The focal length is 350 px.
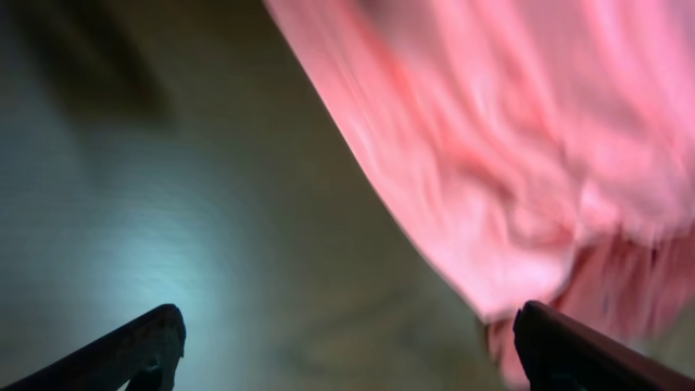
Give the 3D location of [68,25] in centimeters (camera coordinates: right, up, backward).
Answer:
(-9.2, 5.6, -11.4)

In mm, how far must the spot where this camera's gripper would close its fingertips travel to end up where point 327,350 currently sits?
160

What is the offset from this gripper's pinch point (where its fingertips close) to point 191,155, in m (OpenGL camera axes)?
(-0.066, 0.051, -0.053)

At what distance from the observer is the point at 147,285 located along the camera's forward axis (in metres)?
0.160

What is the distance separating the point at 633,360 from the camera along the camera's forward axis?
0.207ft

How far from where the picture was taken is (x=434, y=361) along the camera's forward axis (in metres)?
0.316

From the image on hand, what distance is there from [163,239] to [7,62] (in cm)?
8.0

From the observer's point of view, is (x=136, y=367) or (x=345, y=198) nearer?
(x=136, y=367)

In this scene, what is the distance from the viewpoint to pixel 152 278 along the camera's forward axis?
16.0 cm

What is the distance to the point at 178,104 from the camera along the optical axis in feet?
0.455

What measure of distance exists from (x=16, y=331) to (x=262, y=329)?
0.351ft

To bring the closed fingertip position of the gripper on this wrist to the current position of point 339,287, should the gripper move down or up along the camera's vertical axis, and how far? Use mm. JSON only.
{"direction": "down", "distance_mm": 23}

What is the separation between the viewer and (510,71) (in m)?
0.221

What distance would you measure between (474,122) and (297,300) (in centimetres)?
15.5

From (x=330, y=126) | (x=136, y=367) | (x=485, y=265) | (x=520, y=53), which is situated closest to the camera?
(x=136, y=367)

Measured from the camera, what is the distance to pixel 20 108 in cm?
11.6

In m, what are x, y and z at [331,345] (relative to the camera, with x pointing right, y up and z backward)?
(-0.013, -0.102, -0.239)

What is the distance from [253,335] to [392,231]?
0.338 ft

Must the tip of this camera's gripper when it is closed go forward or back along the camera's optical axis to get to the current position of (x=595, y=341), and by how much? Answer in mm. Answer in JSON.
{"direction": "back", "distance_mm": 26}

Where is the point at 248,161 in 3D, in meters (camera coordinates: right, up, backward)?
(-0.047, 0.016, -0.161)

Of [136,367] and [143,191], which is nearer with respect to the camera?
[136,367]

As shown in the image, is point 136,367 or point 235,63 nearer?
point 136,367

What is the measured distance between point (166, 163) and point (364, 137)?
9.5 centimetres

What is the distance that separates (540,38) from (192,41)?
20.6 centimetres

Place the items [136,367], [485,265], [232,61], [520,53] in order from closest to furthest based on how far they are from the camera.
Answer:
[136,367]
[232,61]
[520,53]
[485,265]

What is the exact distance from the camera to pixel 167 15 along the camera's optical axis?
0.412 ft

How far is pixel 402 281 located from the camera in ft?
0.818
